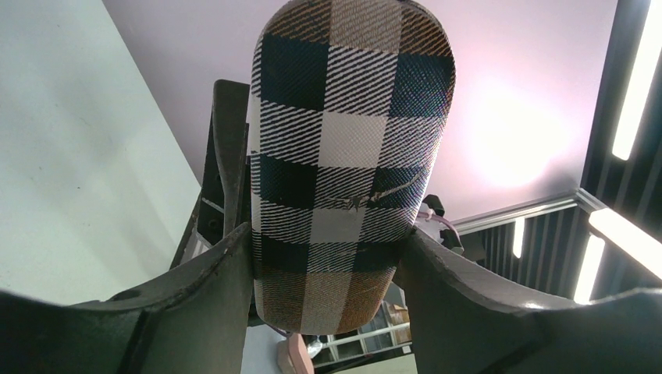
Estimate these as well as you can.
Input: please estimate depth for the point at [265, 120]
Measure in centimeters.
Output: That's 10.1cm.
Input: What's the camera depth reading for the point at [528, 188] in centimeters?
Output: Roughly 90.0cm.
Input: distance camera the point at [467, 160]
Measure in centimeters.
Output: 83.8cm from the camera.
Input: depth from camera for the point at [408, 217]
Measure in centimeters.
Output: It's 12.4cm away.
